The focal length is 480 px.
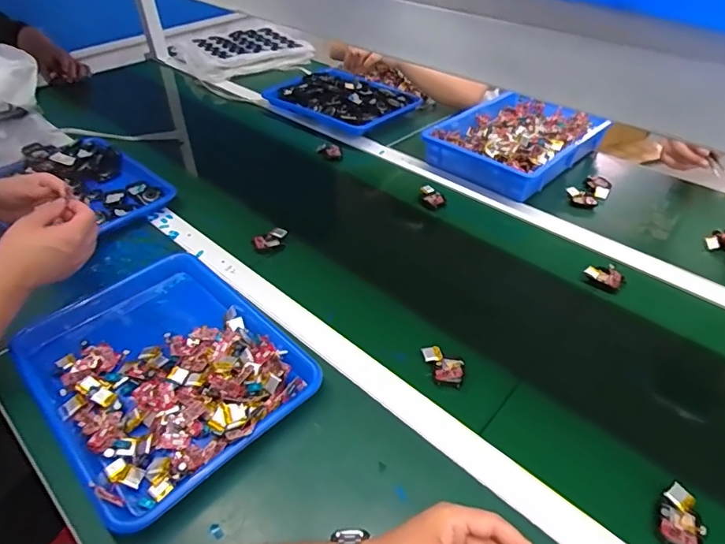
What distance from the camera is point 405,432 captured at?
1.674 feet

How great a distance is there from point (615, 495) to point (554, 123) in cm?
76.9

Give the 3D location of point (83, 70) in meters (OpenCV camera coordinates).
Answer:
(-0.737, -0.532, 1.269)

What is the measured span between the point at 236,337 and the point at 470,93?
811 millimetres

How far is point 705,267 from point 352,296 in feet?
1.79

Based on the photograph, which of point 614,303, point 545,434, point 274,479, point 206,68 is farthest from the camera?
point 206,68

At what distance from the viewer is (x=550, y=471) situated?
49.8 centimetres

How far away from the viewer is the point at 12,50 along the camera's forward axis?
84.4cm

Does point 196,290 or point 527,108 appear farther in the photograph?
point 527,108

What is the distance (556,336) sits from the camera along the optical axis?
702 mm

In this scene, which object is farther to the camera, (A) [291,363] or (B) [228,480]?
(A) [291,363]

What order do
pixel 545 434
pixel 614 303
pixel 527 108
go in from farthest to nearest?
pixel 527 108
pixel 614 303
pixel 545 434

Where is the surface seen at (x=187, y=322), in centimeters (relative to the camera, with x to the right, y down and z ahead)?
(-25.2, 7.2, 69.0)

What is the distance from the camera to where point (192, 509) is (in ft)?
1.52

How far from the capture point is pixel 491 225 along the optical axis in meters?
0.79

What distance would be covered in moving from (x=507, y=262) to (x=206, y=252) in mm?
475

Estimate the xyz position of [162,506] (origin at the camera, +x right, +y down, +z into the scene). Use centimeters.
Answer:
(-18.3, 21.5, 44.1)

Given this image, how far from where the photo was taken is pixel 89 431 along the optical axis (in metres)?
0.51

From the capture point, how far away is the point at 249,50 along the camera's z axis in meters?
1.29

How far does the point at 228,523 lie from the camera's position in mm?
448

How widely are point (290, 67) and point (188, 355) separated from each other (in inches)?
39.77

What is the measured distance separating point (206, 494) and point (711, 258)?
2.542 feet

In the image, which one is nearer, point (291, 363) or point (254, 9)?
point (254, 9)
